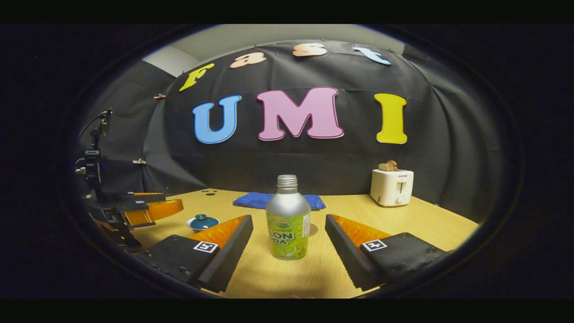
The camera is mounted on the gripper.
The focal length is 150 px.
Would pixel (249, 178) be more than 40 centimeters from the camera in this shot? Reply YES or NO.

YES

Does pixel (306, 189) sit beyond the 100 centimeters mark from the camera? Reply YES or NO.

NO

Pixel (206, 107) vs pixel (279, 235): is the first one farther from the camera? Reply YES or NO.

YES

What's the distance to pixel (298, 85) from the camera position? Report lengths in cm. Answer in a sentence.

It's about 54.6 centimeters away.

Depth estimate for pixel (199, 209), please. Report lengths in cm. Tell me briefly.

45.8 centimeters, roughly.

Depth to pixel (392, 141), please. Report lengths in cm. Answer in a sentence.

It's roughly 50.3 centimeters from the lens.

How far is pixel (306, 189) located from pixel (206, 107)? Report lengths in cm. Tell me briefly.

Looks like 73.3 centimeters.

